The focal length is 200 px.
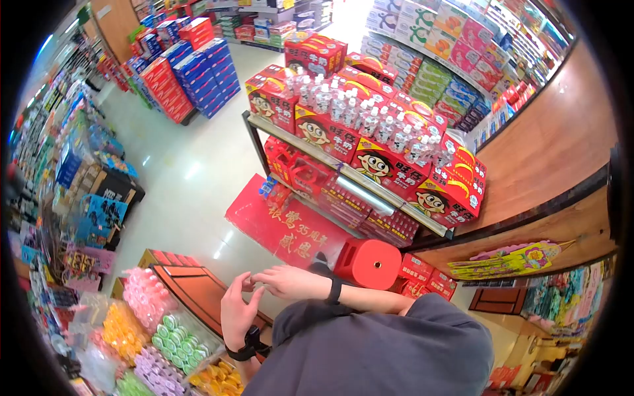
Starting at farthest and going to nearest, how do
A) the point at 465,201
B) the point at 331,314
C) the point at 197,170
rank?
the point at 197,170 → the point at 465,201 → the point at 331,314

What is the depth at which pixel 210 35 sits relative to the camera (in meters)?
1.404

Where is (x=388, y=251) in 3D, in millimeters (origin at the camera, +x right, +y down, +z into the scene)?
(441, 349, 1126)

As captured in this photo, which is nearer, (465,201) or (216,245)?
(465,201)

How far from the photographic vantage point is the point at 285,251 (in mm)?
1550

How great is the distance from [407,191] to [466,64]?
1697 mm

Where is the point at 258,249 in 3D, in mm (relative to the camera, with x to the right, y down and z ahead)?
(-451, 445, 1533)

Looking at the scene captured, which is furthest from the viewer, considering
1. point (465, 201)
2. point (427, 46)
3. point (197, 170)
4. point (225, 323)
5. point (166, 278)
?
point (197, 170)

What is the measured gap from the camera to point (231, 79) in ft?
6.230

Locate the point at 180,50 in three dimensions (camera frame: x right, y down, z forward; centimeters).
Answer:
(-127.2, -134.9, 122.1)

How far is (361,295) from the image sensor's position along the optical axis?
39.1 centimetres

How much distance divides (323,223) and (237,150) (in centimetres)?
104.4

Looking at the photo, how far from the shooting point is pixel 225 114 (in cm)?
185.7

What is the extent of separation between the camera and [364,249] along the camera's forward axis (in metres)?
1.139

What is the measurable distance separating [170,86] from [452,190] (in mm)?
2365

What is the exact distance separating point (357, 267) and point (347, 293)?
75.7 centimetres

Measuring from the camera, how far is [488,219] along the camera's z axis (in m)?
0.586

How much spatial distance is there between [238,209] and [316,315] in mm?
1334

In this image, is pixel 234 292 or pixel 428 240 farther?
pixel 428 240

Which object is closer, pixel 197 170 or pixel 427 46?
pixel 427 46

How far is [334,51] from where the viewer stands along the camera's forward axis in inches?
31.06

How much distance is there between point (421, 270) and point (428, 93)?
6.338 ft

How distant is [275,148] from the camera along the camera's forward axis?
1.268 m
